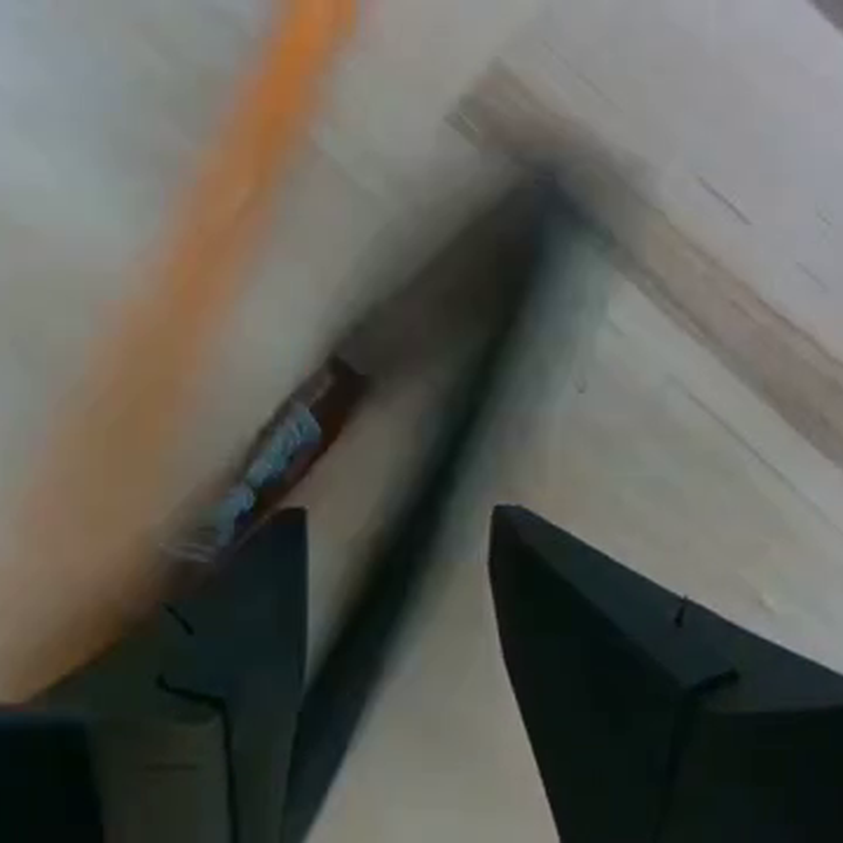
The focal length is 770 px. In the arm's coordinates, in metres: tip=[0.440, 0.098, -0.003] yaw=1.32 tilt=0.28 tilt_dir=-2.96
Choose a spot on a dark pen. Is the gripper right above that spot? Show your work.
Dark pen: pixel (415, 528)
Spot straight below the gripper: (415, 543)
Offset right in the picture ≈ 0.000 m
Offset up in the picture ≈ 0.002 m
Picture right, in the arm's axes = (cos(yaw), sin(yaw)) = (cos(1.32), sin(1.32)) = (0.248, 0.969)
Picture up, in the arm's axes = (-sin(yaw), cos(yaw)) = (-0.969, 0.248)
Move = offset right · picture right + offset up · picture up = 0.000 · (0.248, 0.969) + 0.002 · (-0.969, 0.248) = (-0.002, 0.000) m
Target = tip + move = (0.440, 0.098) + (-0.002, 0.000) = (0.438, 0.098) m
Distance to move = √((-0.002)² + 0.000²) = 0.002 m
Lined up (within 0.02 m)? 0.002 < 0.02, so yes
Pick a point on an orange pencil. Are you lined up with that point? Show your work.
Orange pencil: pixel (183, 305)
Spot straight below the gripper: (415, 543)
Offset right in the picture ≈ -0.035 m
Offset up in the picture ≈ 0.034 m
Picture right, in the arm's axes = (cos(yaw), sin(yaw)) = (cos(1.32), sin(1.32)) = (0.248, 0.969)
Picture up, in the arm's axes = (-sin(yaw), cos(yaw)) = (-0.969, 0.248)
Move = offset right · picture right + offset up · picture up = -0.035 · (0.248, 0.969) + 0.034 · (-0.969, 0.248) = (-0.042, -0.025) m
Target = tip + move = (0.440, 0.098) + (-0.042, -0.025) = (0.398, 0.073) m
Distance to move = √((-0.042)² + (-0.025)²) = 0.049 m
Lined up (within 0.02 m)? 0.049 ≥ 0.02, so no
